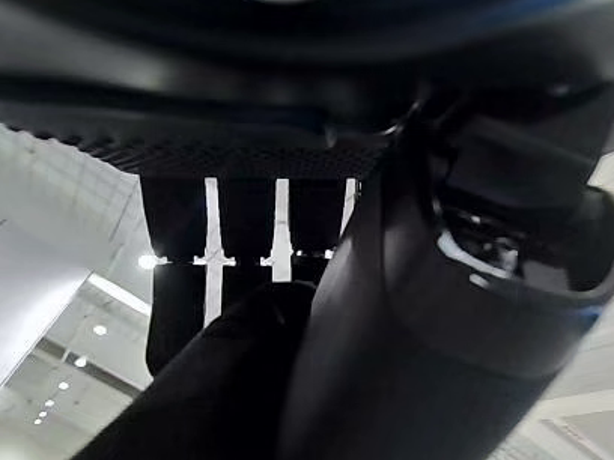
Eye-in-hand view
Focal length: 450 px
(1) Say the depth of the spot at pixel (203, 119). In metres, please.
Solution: Around 0.064 metres.
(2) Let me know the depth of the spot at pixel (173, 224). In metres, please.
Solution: Around 0.123 metres.
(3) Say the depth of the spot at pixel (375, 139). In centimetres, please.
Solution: Around 6.9 centimetres.
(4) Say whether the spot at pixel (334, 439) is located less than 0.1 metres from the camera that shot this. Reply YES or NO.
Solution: YES.
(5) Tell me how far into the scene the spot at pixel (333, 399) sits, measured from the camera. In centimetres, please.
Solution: Around 5.9 centimetres.
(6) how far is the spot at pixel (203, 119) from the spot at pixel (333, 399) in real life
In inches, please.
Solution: Around 1.7 inches.
